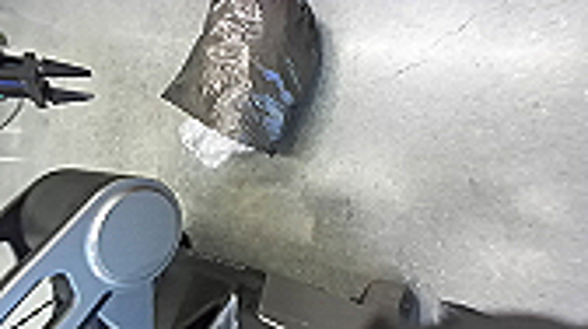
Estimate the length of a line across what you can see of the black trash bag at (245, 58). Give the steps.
Real size ≈ 23.1 cm
Endpoints: (200, 35), (308, 91)
Apparent size = √((308 − 200)² + (91 − 35)²) = 122 px
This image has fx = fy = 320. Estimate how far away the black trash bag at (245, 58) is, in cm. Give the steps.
Depth = focal length × real size / apparent size = 320 × 23.1 / 122 = 60.6 cm
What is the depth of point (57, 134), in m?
1.34
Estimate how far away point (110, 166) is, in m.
1.10
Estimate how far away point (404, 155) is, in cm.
57.4
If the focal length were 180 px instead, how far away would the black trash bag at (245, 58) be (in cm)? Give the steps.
Depth = focal length × real size / apparent size = 180 × 23.1 / 122 = 34.1 cm
